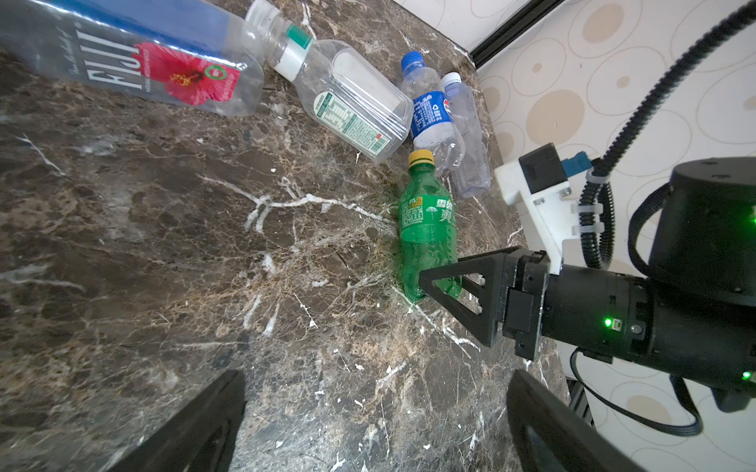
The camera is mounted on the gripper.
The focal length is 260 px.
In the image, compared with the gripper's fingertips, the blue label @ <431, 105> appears higher.
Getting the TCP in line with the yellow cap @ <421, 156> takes 0.057 m right and 0.029 m up.
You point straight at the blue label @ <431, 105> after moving 0.075 m right and 0.077 m up.
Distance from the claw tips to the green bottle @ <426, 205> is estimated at 0.206 m.
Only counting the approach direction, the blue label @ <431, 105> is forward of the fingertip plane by 0.300 m.
